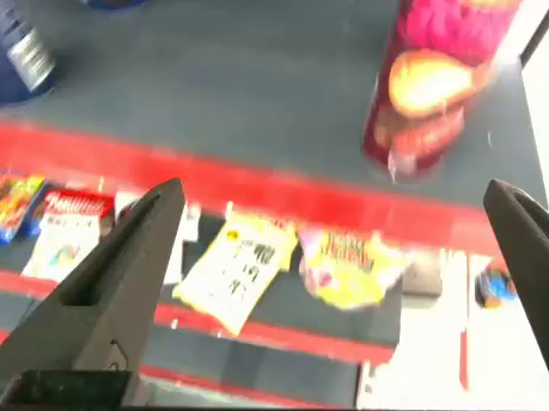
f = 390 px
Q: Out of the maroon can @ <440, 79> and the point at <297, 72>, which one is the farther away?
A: point at <297, 72>
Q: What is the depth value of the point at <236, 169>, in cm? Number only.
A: 29.3
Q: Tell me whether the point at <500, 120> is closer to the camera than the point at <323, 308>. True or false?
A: True
